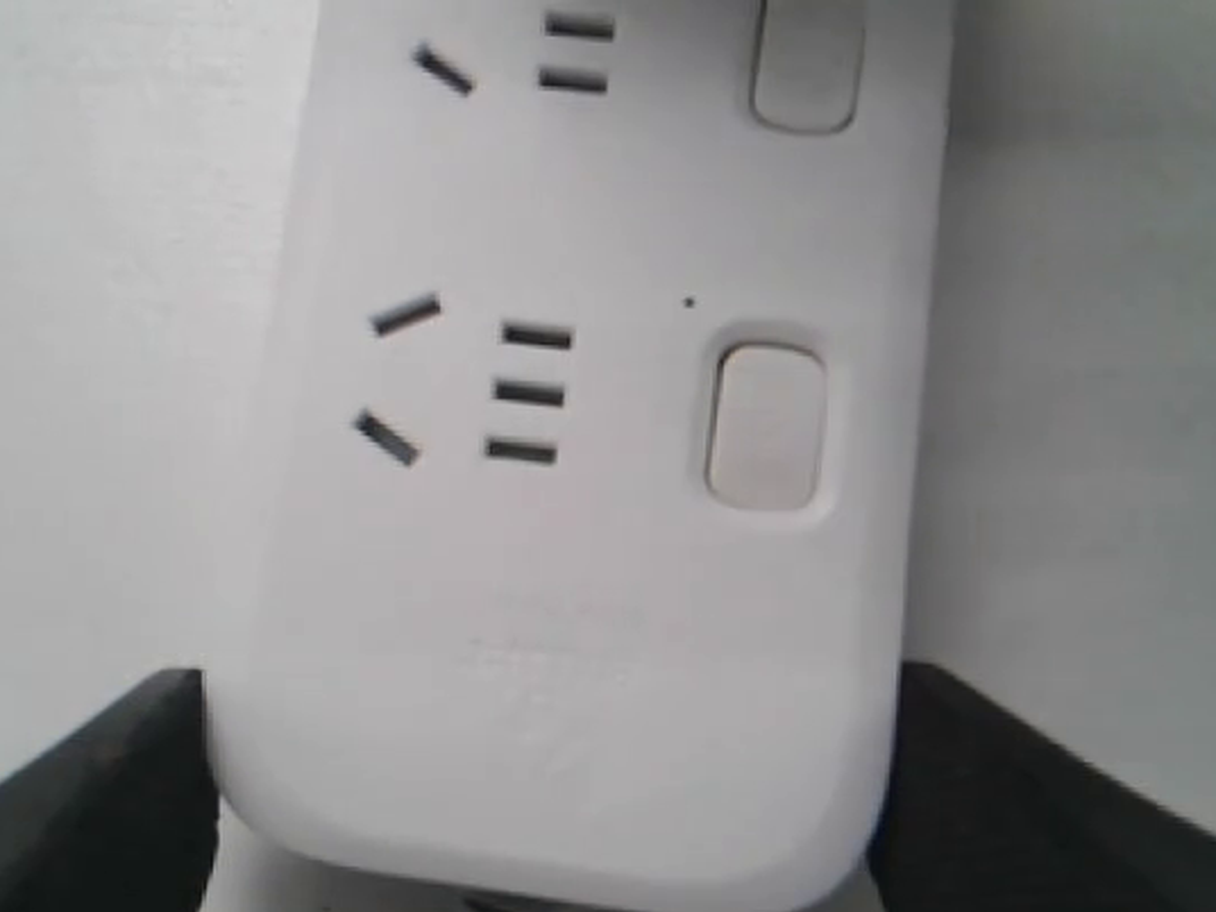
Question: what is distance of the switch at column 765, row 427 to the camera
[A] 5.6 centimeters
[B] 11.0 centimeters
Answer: [B]

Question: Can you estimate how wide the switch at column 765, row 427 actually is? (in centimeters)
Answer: 1.1 centimeters.

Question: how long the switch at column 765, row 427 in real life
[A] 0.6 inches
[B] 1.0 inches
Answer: [A]

